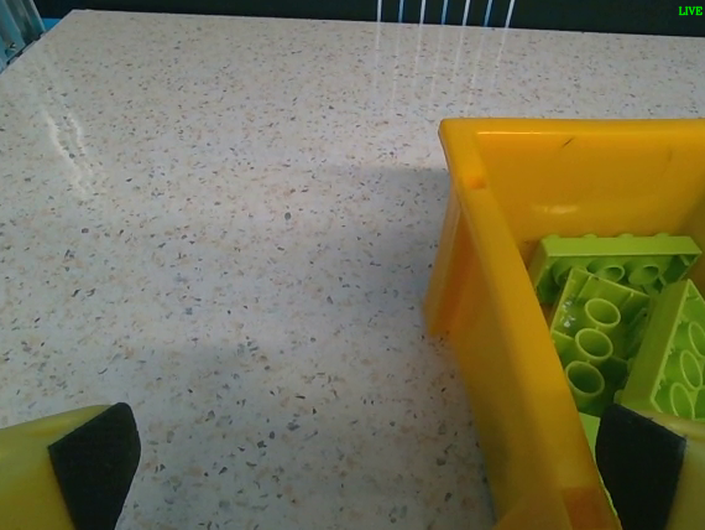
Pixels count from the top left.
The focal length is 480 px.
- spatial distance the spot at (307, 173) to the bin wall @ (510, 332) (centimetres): 18.5
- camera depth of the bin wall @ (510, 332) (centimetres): 10.6
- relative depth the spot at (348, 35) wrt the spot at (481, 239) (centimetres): 26.5
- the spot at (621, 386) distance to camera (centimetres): 16.7
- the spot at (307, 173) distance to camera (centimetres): 26.8
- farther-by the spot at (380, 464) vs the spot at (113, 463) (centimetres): 7.7
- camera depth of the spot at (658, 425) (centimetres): 7.8
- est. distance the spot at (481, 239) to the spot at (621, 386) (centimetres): 8.9
